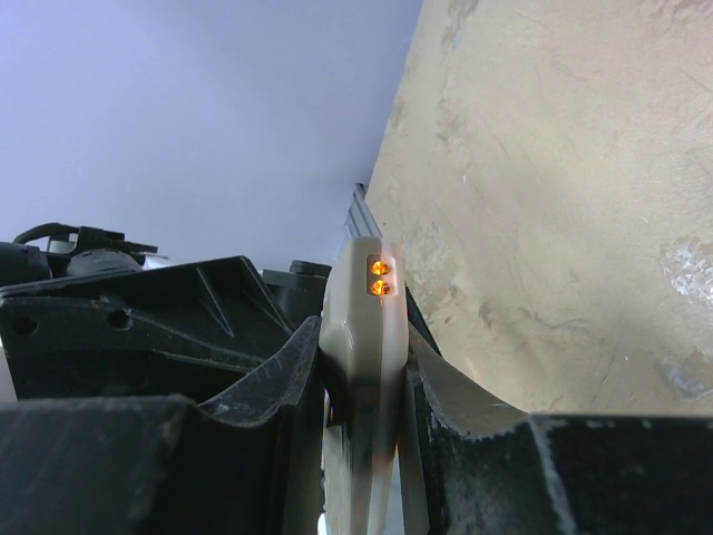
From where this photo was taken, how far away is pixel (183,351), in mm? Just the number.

173

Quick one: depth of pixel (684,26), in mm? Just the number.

216

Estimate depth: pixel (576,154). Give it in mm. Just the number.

275

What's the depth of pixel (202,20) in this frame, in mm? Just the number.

559

